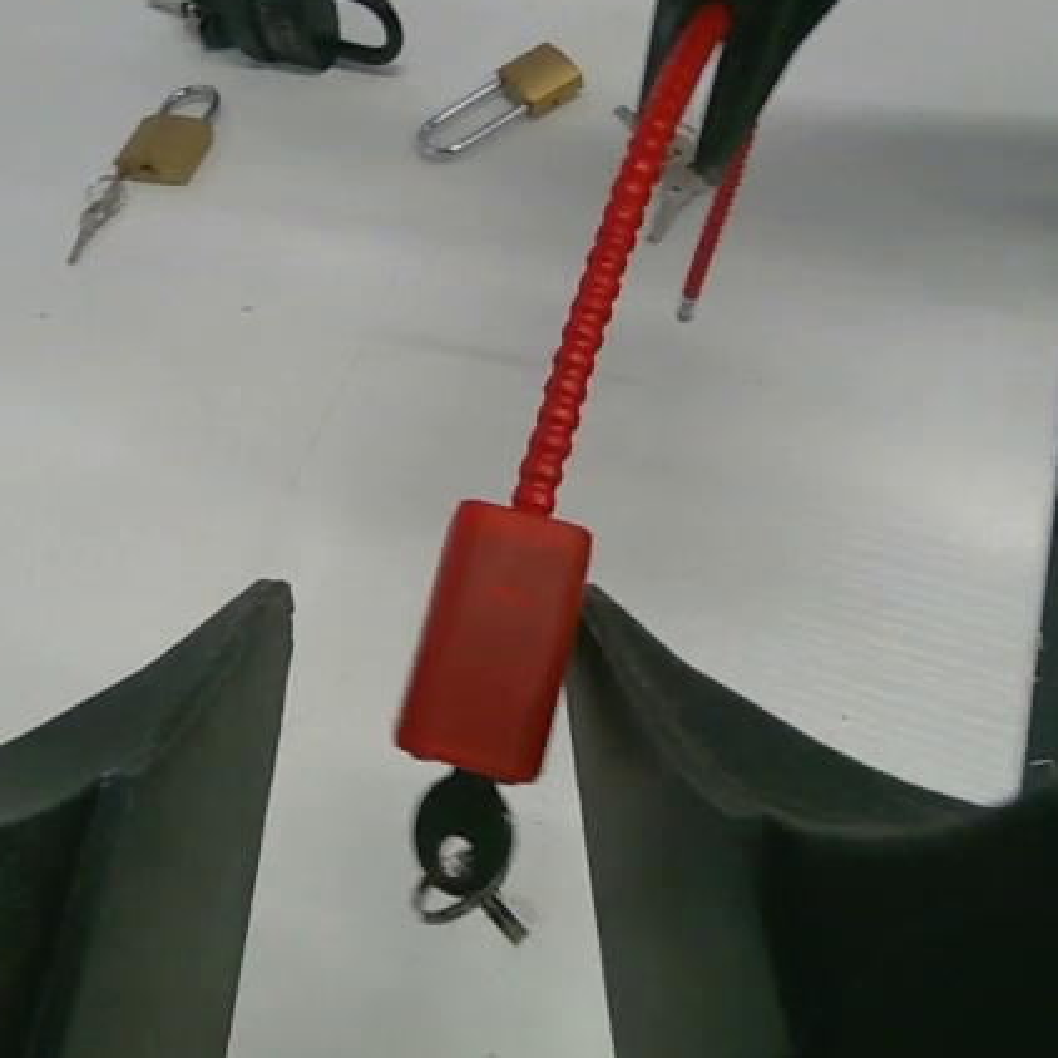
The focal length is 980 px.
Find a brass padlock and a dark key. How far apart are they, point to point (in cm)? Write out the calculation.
Brass padlock: pixel (164, 136), depth ≈ 44.3 cm
Dark key: pixel (462, 846), depth ≈ 12.8 cm
Gap across the image ≈ 24.3 cm
Depth gap = 44.3 − 12.8 = 31.5 cm
Distance = √(gap across the image² + depth gap²) = √(24.3² + 31.5²) = 39.8 cm
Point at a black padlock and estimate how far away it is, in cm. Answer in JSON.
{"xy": [277, 1], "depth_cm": 43.1}
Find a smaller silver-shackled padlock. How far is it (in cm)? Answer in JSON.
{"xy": [507, 96], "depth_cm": 42.5}
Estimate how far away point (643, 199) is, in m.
0.137
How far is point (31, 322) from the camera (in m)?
0.415
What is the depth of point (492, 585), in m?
0.126
